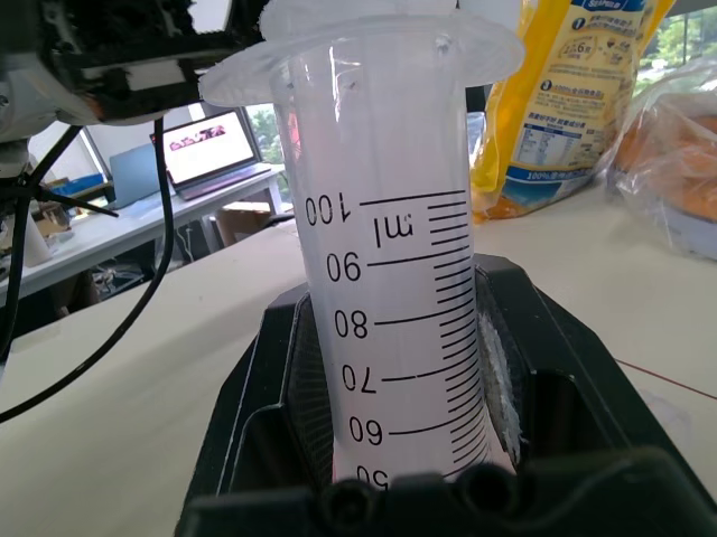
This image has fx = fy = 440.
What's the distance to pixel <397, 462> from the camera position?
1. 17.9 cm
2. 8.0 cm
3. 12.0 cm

2

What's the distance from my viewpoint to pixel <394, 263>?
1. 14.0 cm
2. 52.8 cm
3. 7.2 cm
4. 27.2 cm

3

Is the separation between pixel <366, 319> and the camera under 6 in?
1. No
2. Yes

2

